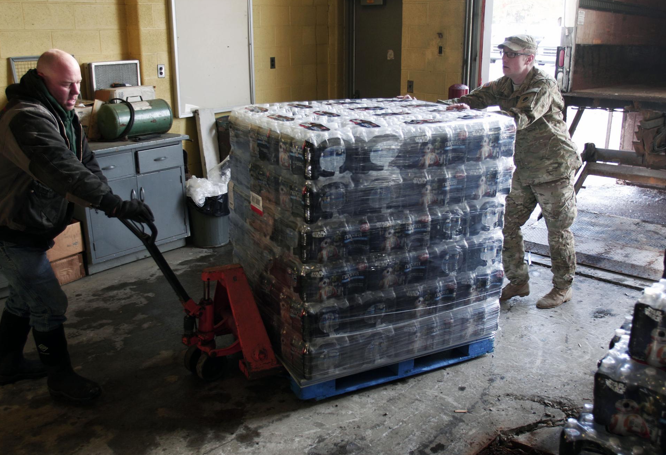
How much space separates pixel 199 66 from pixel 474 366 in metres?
4.98

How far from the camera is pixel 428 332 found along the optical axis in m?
4.05

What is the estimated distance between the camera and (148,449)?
3511 mm

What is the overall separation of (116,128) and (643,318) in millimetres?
5047

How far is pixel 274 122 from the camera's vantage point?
388 cm

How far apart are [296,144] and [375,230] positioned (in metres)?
0.70

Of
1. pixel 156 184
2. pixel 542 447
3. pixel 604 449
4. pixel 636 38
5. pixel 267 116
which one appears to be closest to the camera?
pixel 604 449

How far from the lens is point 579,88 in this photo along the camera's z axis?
6.60 metres

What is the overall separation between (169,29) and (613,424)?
6.22 metres

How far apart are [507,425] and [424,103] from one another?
2.42m

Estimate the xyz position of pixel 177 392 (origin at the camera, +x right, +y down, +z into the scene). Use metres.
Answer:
(-0.99, 1.05, 4.07)

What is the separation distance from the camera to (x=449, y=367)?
4.28 meters

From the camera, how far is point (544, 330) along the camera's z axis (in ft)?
15.7

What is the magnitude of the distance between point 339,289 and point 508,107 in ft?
7.46

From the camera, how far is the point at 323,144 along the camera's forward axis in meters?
3.39

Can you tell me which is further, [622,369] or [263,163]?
[263,163]

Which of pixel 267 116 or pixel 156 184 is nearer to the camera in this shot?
pixel 267 116

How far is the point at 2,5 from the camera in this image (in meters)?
5.92

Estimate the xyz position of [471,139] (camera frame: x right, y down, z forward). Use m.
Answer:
(0.88, -0.56, 3.91)

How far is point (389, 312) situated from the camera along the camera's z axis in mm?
3884

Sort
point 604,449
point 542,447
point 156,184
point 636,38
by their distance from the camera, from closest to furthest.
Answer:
1. point 604,449
2. point 542,447
3. point 156,184
4. point 636,38

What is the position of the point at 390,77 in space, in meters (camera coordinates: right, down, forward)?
(0.79, -2.06, 8.54)

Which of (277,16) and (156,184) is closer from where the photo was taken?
(156,184)
